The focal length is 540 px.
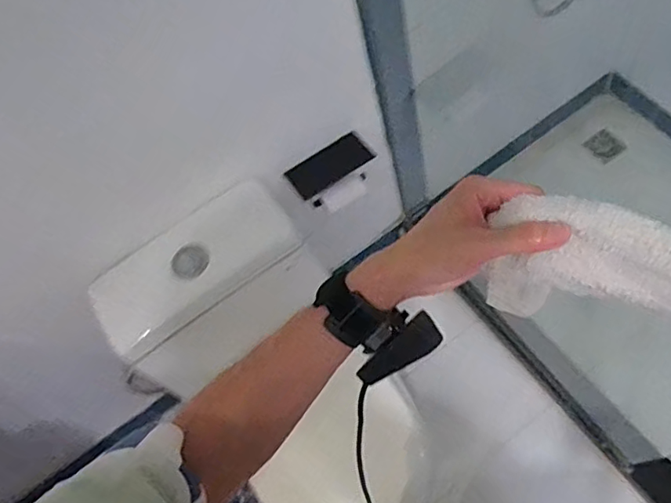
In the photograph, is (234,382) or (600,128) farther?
(600,128)

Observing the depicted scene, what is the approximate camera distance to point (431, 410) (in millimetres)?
1344

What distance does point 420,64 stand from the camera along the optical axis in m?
1.031

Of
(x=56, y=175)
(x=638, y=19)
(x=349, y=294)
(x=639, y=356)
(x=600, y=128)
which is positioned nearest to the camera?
(x=349, y=294)

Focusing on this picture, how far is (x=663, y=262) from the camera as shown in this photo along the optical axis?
0.304 m

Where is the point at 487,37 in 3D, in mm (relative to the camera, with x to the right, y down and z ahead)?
(302, -423, 1030)

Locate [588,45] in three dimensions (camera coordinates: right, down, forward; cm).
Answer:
(72.3, -58.7, 145.4)

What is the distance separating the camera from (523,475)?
126.8 centimetres

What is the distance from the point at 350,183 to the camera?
109.6cm

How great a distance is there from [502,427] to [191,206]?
911 mm

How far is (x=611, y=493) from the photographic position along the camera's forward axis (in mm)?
1188

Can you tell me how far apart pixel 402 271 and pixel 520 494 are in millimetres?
1119

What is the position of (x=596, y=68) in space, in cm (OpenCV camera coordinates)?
(75.9, -53.2, 148.0)

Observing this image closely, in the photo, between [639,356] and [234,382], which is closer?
[234,382]

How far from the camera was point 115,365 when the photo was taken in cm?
109.7

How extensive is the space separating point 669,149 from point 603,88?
0.262 m

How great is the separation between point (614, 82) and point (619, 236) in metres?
1.421

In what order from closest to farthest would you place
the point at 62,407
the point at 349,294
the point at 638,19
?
the point at 349,294 → the point at 62,407 → the point at 638,19

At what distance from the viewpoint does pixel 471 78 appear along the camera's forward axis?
3.613ft

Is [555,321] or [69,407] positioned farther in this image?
[555,321]

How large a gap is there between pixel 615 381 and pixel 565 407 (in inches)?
5.39

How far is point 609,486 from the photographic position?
3.917 ft

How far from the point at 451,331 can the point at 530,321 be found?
0.200m
